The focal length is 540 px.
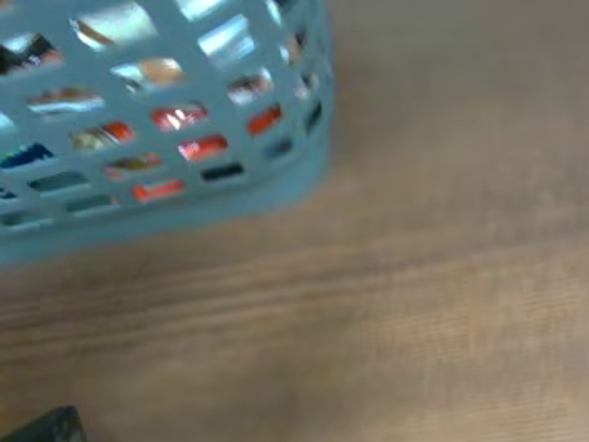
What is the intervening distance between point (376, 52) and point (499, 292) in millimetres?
184

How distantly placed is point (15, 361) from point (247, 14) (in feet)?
0.75

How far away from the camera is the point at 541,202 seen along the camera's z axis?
263mm

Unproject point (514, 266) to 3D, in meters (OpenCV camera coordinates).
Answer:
(0.106, 0.022, 0.250)

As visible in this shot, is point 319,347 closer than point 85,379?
Yes

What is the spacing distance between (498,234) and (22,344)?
262 millimetres

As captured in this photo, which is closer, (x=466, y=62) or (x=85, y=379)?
(x=85, y=379)

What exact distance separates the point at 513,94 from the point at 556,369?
0.528 feet

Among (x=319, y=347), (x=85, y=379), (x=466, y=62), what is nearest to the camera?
(x=319, y=347)

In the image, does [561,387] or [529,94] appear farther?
[529,94]

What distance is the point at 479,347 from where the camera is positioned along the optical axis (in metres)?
0.23

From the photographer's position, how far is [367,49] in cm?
35.7

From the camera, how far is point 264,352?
0.27m

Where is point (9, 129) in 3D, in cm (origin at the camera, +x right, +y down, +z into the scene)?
(-10.9, -3.5, 22.3)

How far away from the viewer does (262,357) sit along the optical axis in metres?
0.27

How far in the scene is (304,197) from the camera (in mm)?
308

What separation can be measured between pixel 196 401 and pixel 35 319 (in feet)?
0.38

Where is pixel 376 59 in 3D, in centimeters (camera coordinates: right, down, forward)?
(5.4, -10.4, 34.9)

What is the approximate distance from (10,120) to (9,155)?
0.108 feet

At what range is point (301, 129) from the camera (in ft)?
0.84

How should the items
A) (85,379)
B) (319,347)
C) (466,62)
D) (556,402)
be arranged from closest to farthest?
(556,402)
(319,347)
(85,379)
(466,62)

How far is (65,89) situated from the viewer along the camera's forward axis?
0.21 m

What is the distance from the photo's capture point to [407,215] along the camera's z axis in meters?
0.28
